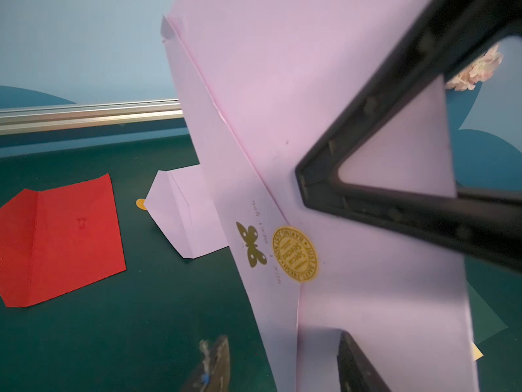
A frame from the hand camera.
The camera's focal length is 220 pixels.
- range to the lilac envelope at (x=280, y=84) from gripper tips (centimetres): 10
